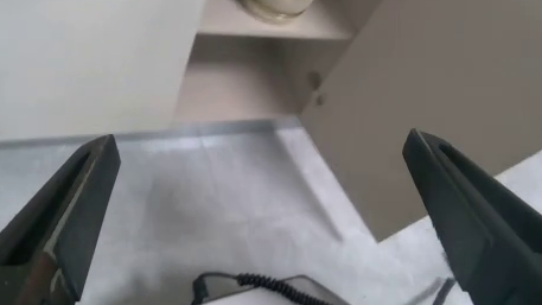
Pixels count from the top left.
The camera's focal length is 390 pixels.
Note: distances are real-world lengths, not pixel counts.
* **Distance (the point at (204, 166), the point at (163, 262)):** 0.291 m
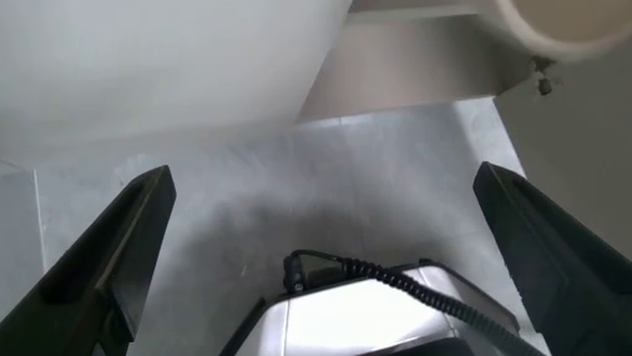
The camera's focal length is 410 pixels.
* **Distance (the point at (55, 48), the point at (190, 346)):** 0.549 m
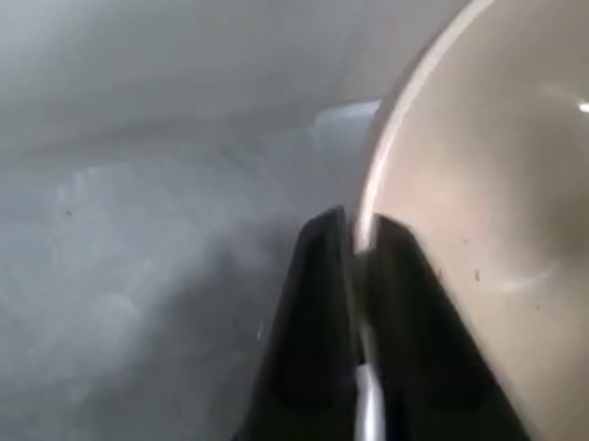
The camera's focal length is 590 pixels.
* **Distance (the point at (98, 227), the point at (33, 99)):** 0.311 m
